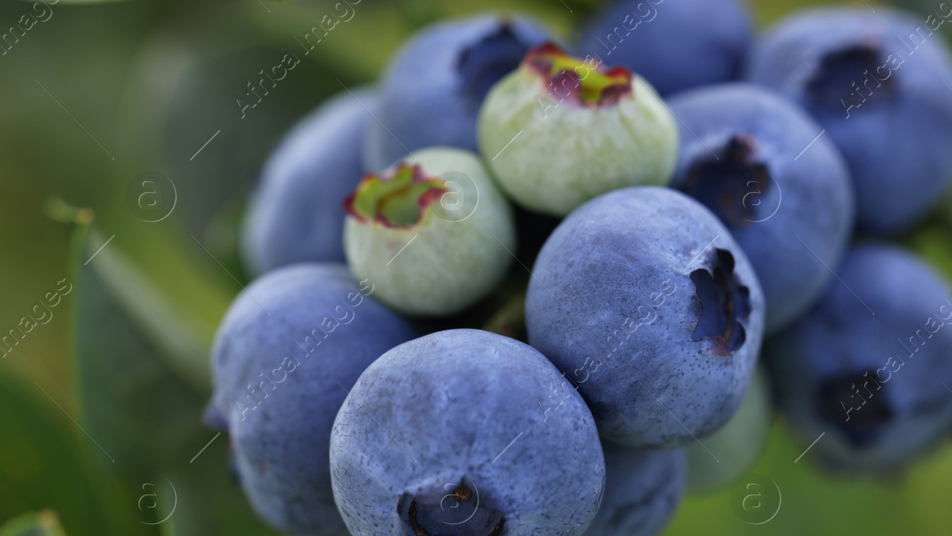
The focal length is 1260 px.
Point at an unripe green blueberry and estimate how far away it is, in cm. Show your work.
Location: (573, 132)
Edge pixels: (479, 128), (677, 137)
Size in pixels = √((677 - 479)² + (137 - 128)²) = 198 px
True size ≈ 1.1 cm
Distance from the camera = focal length · true size / size in pixels = 1260 · 1.1 / 198 = 7.0 cm
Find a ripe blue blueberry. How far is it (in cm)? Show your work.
Location: (295, 386)
Edge pixels: (273, 527), (310, 263)
Size in pixels = √((310 - 273)² + (527 - 263)²) = 267 px
True size ≈ 1.5 cm
Distance from the camera = focal length · true size / size in pixels = 1260 · 1.5 / 267 = 7.1 cm
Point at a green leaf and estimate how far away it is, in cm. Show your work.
Location: (134, 366)
Edge pixels: (86, 225), (151, 521)
Size in pixels = √((151 - 86)² + (521 - 225)²) = 303 px
True size ≈ 2.2 cm
Distance from the camera = focal length · true size / size in pixels = 1260 · 2.2 / 303 = 9.1 cm
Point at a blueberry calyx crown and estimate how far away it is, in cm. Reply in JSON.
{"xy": [579, 77], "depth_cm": 7.0}
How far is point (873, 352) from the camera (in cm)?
8.4
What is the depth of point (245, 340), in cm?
7.3
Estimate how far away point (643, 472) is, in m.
0.073
